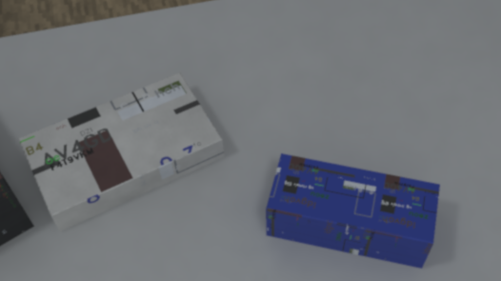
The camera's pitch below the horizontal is 55 deg.
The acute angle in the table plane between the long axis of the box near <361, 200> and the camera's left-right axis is 14 deg.
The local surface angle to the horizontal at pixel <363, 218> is 0 deg.
